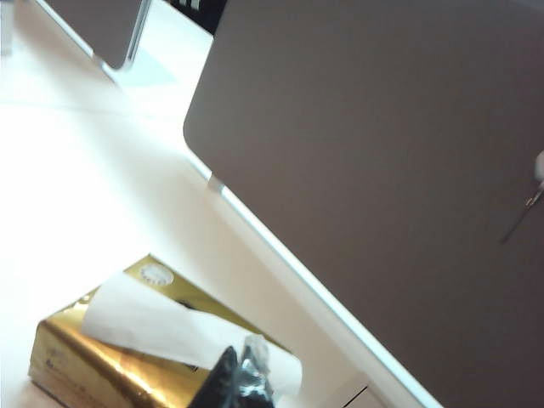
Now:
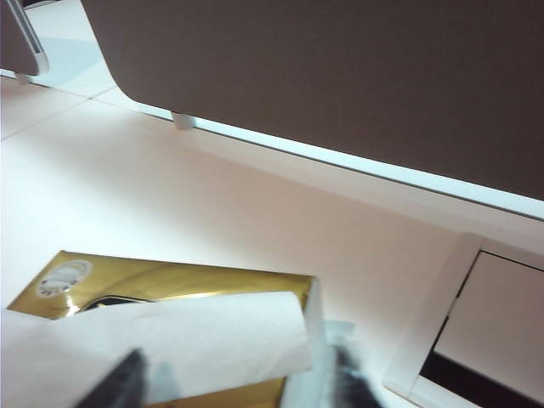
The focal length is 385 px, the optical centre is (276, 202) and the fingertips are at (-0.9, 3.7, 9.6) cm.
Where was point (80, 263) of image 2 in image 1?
[166, 270]
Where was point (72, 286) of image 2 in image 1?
[163, 283]
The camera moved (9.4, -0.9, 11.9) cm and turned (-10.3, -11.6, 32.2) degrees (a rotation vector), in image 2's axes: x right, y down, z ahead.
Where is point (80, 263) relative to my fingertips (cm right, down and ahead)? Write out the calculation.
In image 1: (166, 270)
Lens distortion: small
With the camera's turn undone = (166, 270) rotated by (10.3, 11.6, -32.2) degrees = (276, 227)
Shift in x = 276 - 80 = 196 px
Pixels from centre = 276 - 276 = 0 px
Depth = (focal length * move right - pixels from centre * move ahead) / shift = (385 * 9.4 - 0 * 11.9) / 196 = (3619 - 0) / 196 = 3619 / 196 = 18.5 cm
Right of the camera = (x - centre x) * depth / focal length = (80 - 276) * 18.5 / 385 = -9.4 cm
Down from the camera = (y - centre y) * depth / focal length = (263 - 202) * 18.5 / 385 = 2.9 cm
Offset = (right, down, depth) - fingertips = (-9.4, 2.9, 18.5) - (-0.9, 3.7, 9.6) = (-8.5, -0.8, 8.9) cm
Would the fingertips close on that exact spot? no
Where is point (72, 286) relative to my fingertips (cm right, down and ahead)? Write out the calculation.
In image 1: (163, 283)
Lens distortion: small
With the camera's turn undone = (163, 283) rotated by (10.3, 11.6, -32.2) degrees = (280, 239)
Shift in x = 280 - 72 = 208 px
Pixels from centre = 280 - 276 = 4 px
Depth = (focal length * move right - pixels from centre * move ahead) / shift = (385 * 9.4 - 4 * 11.9) / 208 = (3619 - 47.6) / 208 = 3571.4 / 208 = 17.2 cm
Right of the camera = (x - centre x) * depth / focal length = (72 - 276) * 17.2 / 385 = -9.1 cm
Down from the camera = (y - centre y) * depth / focal length = (286 - 202) * 17.2 / 385 = 3.8 cm
Offset = (right, down, depth) - fingertips = (-9.1, 3.8, 17.2) - (-0.9, 3.7, 9.6) = (-8.2, 0.1, 7.6) cm
Would the fingertips close on that exact spot? no
